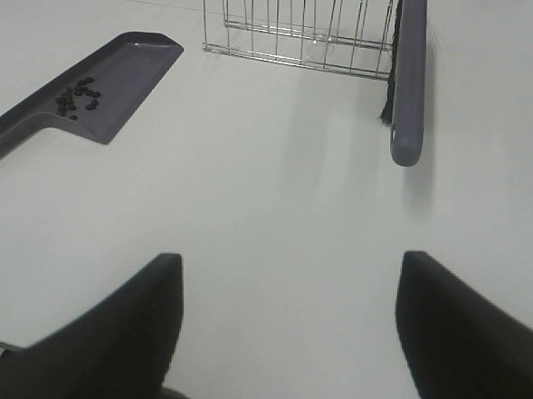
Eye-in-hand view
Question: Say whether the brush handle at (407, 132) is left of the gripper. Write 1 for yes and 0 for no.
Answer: 0

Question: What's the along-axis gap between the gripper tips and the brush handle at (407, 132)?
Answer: 0.285 m

